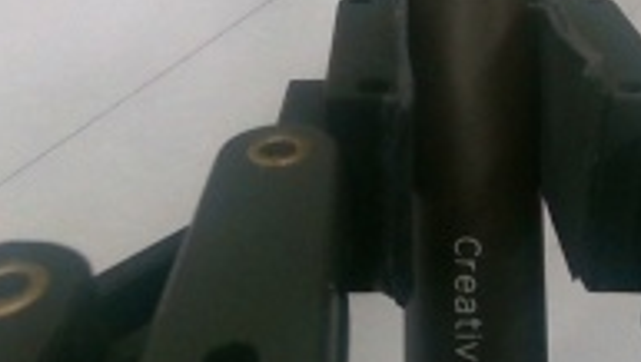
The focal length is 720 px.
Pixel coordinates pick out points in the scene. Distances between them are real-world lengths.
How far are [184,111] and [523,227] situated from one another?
15.2 cm

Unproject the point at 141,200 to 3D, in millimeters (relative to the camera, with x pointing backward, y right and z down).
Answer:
(-214, -50, 5)

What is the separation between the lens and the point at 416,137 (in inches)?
3.81

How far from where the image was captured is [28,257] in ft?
0.23

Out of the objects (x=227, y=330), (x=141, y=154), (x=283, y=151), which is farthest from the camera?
(x=141, y=154)

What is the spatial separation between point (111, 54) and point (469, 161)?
17.0 cm

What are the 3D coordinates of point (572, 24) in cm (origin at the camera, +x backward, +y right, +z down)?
(-9.0, 3.3, -2.1)

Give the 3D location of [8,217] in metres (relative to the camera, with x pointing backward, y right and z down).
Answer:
(-0.211, -0.084, 0.009)

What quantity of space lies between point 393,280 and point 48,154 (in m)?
0.16

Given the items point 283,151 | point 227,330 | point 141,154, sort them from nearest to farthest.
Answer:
point 227,330 < point 283,151 < point 141,154

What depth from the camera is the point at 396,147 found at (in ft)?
0.27

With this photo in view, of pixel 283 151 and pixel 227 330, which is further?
pixel 283 151

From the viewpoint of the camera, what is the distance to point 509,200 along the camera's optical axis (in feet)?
0.30

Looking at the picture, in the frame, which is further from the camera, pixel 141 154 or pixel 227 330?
pixel 141 154

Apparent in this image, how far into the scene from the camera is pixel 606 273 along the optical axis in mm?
86

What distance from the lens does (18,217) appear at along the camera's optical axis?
8.32 inches

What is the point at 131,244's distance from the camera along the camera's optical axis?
0.21 meters

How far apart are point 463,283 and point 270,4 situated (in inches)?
6.86

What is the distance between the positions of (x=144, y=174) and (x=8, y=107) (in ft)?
0.15

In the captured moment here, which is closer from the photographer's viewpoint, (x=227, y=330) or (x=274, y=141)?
(x=227, y=330)

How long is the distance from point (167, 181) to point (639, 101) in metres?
0.16

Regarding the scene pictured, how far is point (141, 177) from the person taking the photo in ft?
0.71

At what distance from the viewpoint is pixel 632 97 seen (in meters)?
0.08
